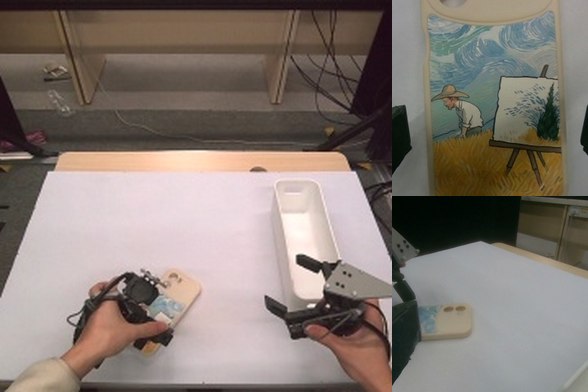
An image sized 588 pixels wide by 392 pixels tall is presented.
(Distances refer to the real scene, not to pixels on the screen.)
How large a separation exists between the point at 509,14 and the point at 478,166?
9.0 centimetres

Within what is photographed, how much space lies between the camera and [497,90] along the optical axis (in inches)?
3.96

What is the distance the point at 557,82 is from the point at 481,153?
6.0 cm

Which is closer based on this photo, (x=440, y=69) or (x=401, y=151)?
(x=401, y=151)

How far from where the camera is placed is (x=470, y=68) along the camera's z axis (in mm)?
100

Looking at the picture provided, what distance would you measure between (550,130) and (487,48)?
0.06 m

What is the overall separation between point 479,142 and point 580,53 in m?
0.09

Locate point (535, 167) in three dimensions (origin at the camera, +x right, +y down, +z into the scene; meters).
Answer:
(0.026, 0.040, 0.101)

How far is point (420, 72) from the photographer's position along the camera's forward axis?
109mm

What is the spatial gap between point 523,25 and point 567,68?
4.0 centimetres

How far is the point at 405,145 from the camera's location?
0.259 ft

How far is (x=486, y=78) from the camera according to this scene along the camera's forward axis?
0.10 meters

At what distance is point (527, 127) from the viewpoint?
102mm

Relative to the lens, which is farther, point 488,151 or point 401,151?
point 488,151

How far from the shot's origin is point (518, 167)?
0.10 meters

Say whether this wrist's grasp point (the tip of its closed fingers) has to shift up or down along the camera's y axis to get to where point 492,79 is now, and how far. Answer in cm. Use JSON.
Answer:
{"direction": "up", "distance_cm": 1.8}

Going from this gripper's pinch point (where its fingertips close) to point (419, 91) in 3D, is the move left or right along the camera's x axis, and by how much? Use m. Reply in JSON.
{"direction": "left", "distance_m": 0.048}

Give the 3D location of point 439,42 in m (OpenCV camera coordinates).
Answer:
(-0.029, -0.032, 0.100)

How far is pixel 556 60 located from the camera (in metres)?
0.11

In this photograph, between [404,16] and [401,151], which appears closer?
[401,151]

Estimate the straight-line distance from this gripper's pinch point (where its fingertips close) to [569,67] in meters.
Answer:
0.06

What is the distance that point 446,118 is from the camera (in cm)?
9.8

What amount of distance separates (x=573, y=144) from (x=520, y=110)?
4.6 cm

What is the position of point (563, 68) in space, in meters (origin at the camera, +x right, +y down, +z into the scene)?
(0.046, -0.019, 0.115)

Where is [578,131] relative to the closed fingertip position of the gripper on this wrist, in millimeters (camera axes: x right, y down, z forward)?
(53, 14, 3)
